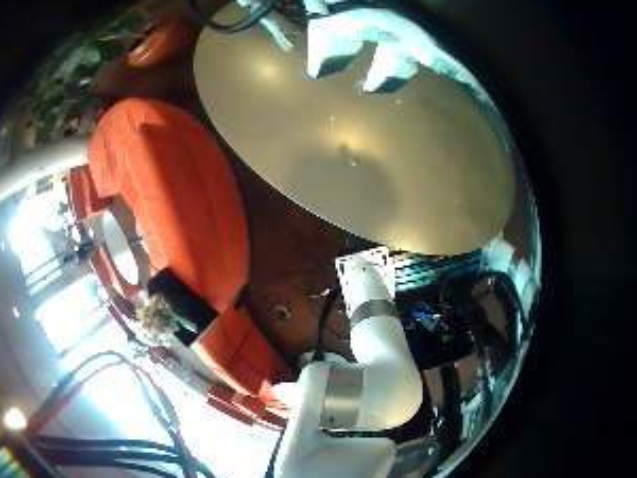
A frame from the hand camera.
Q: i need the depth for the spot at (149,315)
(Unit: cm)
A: 43.2 cm.
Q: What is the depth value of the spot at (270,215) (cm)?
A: 105.7 cm.
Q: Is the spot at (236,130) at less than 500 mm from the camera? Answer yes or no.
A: Yes.
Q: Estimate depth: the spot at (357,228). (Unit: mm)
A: 303 mm.
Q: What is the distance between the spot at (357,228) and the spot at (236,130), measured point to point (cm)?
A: 29.1 cm.
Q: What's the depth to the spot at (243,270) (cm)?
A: 93.4 cm.
